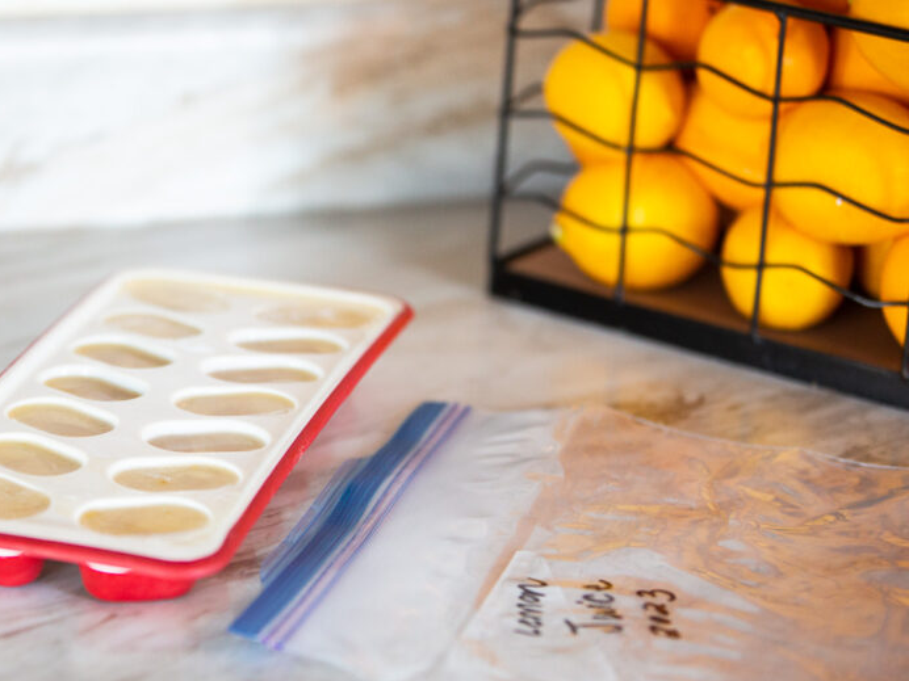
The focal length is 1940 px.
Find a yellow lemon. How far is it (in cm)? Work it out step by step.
Pixel: (644, 219)
Opposite edges: (553, 222), (717, 221)
Span in pixels = √((717 − 553)² + (222 − 221)²) = 164 px
Real span ≈ 7.4 cm
Depth = focal length × real span ÷ span in pixels = 1940 × 7.4 ÷ 164 = 87.5 cm
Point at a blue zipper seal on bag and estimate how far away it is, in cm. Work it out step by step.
Pixel: (342, 526)
Opposite edges: (247, 637), (444, 406)
Span in pixels = √((444 − 247)² + (637 − 406)²) = 304 px
Real span ≈ 11.4 cm
Depth = focal length × real span ÷ span in pixels = 1940 × 11.4 ÷ 304 = 72.8 cm
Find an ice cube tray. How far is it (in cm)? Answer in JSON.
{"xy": [142, 432], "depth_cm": 74.1}
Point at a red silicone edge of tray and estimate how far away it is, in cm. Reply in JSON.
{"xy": [118, 555], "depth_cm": 65.0}
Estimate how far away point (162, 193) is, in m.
1.043
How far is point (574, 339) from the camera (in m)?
0.907
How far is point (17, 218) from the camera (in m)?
1.031
